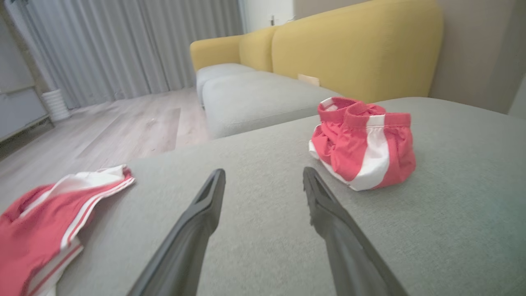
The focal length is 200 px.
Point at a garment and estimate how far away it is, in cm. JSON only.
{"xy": [360, 144], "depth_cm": 26.2}
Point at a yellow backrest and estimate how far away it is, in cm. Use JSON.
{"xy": [364, 45], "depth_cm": 74.3}
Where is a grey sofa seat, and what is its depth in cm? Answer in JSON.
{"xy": [254, 100], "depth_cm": 82.1}
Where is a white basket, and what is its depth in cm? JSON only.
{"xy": [51, 97], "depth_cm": 241.9}
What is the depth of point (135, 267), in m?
0.214
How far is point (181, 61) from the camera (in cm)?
342.9
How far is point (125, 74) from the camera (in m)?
3.241
